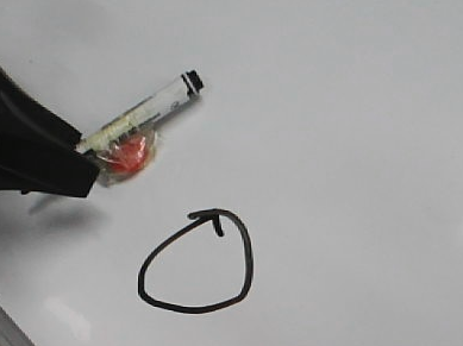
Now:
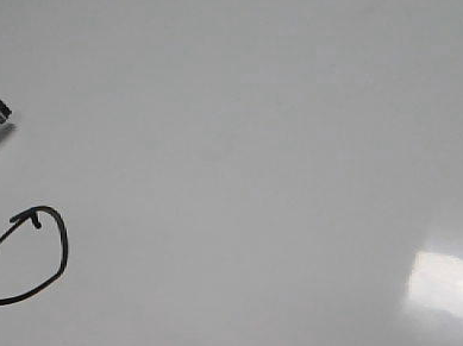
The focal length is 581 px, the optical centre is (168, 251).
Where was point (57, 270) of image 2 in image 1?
[238, 293]
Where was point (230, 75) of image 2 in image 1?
out of view
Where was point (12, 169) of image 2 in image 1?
[194, 153]
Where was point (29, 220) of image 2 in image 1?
[210, 223]
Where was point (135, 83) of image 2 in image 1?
[355, 88]
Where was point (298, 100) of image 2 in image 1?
out of view
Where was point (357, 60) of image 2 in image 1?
out of view
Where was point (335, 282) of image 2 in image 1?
out of view
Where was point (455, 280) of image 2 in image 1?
out of view
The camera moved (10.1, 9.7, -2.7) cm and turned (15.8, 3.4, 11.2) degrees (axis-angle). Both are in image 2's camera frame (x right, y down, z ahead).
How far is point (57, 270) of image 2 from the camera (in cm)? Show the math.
Match in image 1: (238, 293)
Lens distortion: small
With the camera's turn undone = (238, 293) rotated by (-15.8, -3.4, -11.2) degrees = (230, 448)
Parallax in y = 448 - 270 = 178 px
Pixels from centre = 448 - 251 = 197 px
Depth = (focal length · move down - pixels from centre · move ahead) / parallax = (581 · 9.7 - 197 · (-2.7)) / 178 = (5635.7 - (-531.9)) / 178 = 6167.6 / 178 = 34.6 cm
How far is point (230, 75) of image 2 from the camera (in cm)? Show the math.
Match in image 1: out of view, so can't triangulate
Depth by eye ≈ 36.2 cm
